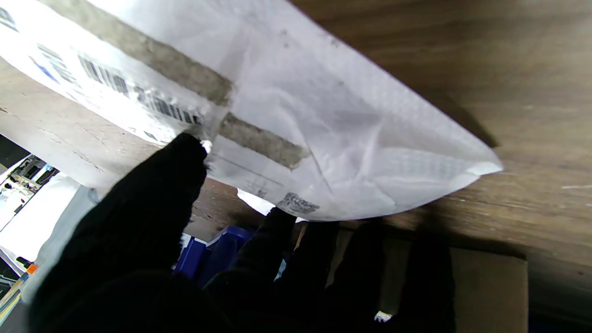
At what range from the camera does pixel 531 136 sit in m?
0.07

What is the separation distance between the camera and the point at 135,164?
0.833 feet

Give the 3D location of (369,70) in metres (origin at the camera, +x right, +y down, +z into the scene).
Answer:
(0.023, -0.027, 0.067)

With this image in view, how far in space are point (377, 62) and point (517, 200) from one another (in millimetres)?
73

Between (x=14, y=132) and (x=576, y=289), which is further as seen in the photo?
(x=14, y=132)

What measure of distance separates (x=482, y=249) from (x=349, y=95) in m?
0.11

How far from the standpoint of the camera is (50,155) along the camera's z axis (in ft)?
1.51

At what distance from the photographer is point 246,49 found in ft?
0.23

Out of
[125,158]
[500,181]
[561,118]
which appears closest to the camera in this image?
[561,118]

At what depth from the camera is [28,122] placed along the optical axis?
1.003 feet

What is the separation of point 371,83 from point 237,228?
23.6cm

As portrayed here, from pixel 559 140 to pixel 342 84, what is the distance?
58mm

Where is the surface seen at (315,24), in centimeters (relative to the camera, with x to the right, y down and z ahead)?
(0.8, -3.7, 6.4)

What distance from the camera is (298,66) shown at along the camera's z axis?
2.75 inches

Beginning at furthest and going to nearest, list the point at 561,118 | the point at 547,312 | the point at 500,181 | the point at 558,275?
the point at 547,312 → the point at 558,275 → the point at 500,181 → the point at 561,118

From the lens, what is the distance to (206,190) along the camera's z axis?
0.23m

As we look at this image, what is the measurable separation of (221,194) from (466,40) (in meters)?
0.20

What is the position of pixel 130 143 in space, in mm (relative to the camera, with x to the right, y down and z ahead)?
(-127, -23, 208)

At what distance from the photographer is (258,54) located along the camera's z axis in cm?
7.1

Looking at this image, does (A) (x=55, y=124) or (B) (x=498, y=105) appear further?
(A) (x=55, y=124)

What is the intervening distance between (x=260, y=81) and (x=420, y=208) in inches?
3.60

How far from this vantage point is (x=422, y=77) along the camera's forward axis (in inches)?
2.57

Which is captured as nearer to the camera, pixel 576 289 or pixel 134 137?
pixel 576 289
